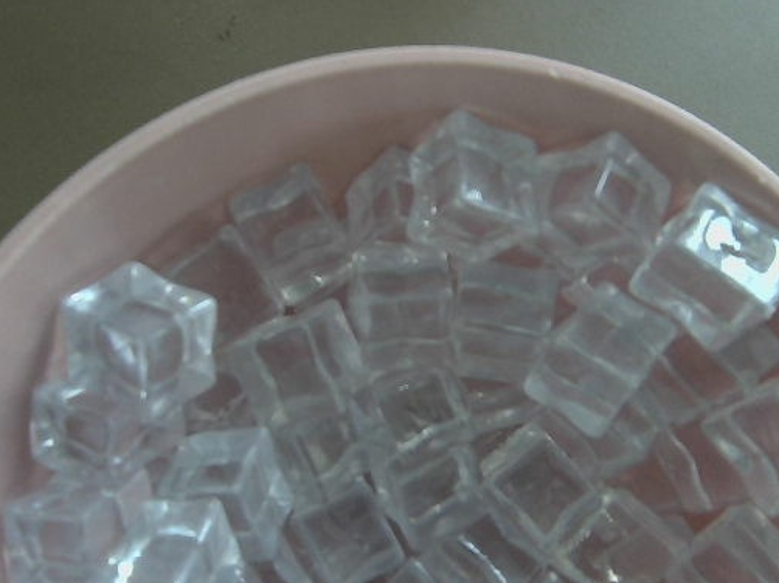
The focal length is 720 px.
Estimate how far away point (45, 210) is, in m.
0.132
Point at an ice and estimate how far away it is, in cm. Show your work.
Pixel: (717, 272)
Opposite edges: (661, 233), (775, 309)
Size in the image = √((775 - 661)² + (309 - 233)²) = 137 px
True size ≈ 2.7 cm
Depth = focal length · true size / size in the image = 720 · 2.7 / 137 = 14.2 cm
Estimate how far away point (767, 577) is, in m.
0.162
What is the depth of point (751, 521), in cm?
16.6
